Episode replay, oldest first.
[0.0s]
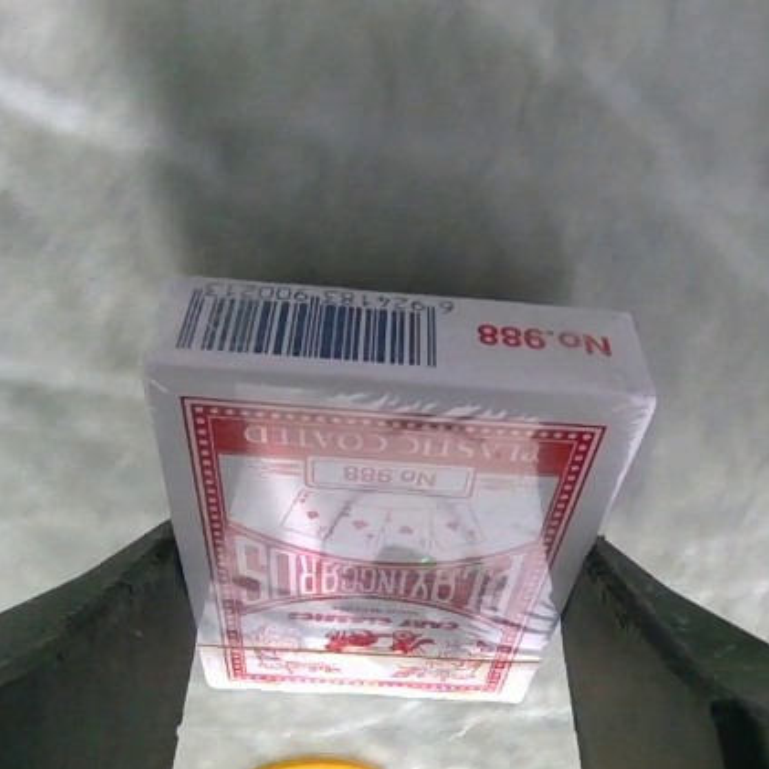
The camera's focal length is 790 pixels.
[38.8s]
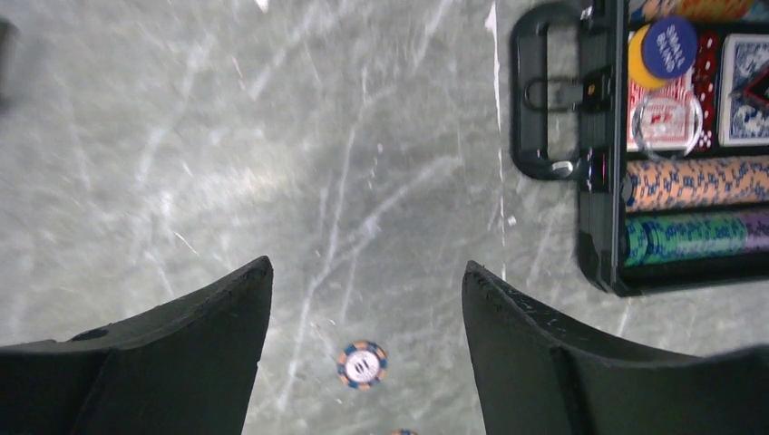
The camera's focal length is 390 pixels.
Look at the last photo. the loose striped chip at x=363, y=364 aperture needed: 4cm
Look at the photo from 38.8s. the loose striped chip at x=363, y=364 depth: 32cm
